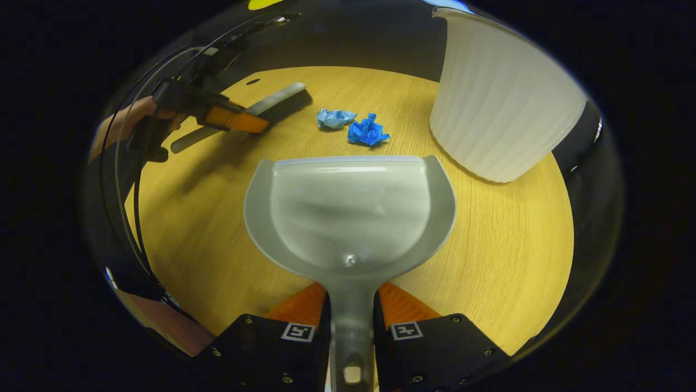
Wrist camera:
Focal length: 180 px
Q1. what is distance of the grey dustpan at x=349, y=211 to the camera
Options: 17 centimeters | 4 centimeters | 2 centimeters | 8 centimeters
A1. 17 centimeters

Q2. what is distance of the spot at pixel x=431, y=331 to the camera
Options: 6 centimeters | 8 centimeters
A2. 6 centimeters

Q3. what is distance of the spot at pixel x=374, y=171 to the camera
Options: 38 centimeters | 159 centimeters | 78 centimeters | 18 centimeters
A3. 18 centimeters

Q4. what is distance of the spot at pixel x=294, y=311 to the camera
Options: 16 centimeters | 30 centimeters | 8 centimeters
A4. 8 centimeters

Q5. what is distance of the spot at pixel x=315, y=239 to the camera
Options: 52 centimeters | 16 centimeters | 24 centimeters | 35 centimeters
A5. 16 centimeters

Q6. what is distance of the spot at pixel x=347, y=258 to the camera
Options: 15 centimeters | 8 centimeters
A6. 15 centimeters

